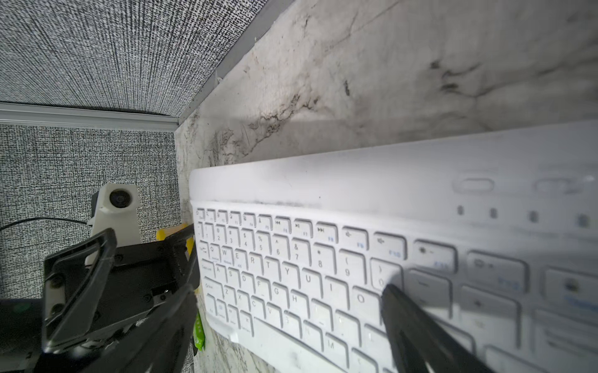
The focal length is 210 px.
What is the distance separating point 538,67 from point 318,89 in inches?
3.29

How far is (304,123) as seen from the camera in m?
0.129

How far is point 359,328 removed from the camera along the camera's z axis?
0.091 metres

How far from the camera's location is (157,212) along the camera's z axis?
0.586 metres

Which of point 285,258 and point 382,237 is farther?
point 285,258

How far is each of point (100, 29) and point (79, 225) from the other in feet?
1.606

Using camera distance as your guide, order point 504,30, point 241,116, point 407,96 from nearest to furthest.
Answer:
1. point 504,30
2. point 407,96
3. point 241,116

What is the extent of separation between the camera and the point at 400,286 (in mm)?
79

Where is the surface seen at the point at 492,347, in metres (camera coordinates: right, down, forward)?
(0.060, 0.046, 0.063)

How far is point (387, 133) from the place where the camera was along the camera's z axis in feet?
0.293

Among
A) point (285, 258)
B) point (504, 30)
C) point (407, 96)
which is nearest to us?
point (504, 30)

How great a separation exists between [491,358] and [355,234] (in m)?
0.051

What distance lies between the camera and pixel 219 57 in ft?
0.756

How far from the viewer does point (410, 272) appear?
2.98 inches

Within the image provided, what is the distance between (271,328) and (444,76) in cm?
15.1

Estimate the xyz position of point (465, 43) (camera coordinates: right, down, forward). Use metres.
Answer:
(0.056, -0.042, 0.068)

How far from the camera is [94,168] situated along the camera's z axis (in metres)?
0.512

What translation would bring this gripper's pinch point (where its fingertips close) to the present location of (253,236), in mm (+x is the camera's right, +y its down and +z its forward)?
(-27, -18, 42)

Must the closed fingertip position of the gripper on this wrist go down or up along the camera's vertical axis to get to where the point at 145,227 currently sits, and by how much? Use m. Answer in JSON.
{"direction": "down", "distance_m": 0.065}

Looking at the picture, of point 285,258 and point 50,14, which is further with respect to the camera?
point 50,14

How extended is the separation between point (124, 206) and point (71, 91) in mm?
321

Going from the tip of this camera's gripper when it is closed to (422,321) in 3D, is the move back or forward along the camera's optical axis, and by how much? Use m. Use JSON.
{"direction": "back", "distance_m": 0.025}

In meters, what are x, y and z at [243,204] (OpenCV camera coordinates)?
(-0.033, 0.014, 0.142)

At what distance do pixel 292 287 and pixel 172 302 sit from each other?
60mm

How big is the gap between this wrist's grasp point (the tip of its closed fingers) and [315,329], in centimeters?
2.7

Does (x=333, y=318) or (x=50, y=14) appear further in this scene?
(x=50, y=14)

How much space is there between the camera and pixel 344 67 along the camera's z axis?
0.339 ft
